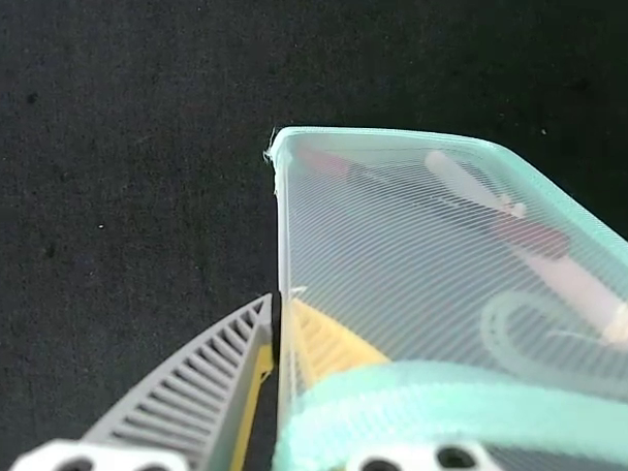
The z-distance from the camera to the surface at [384, 152] is 21.0 cm.
Seen from the camera, the surface at [600, 32] lies at a depth of 21.5 cm.
The photo places the surface at [86, 346] at a depth of 24.9 cm.
The vector from the surface at [18, 220] to the surface at [26, 446] has a length of 13.2 cm.
Straight-line distance, the surface at [582, 174] to the surface at [86, 346]: 26.7 cm.
The range from the camera to the surface at [152, 170] is 22.8 cm.
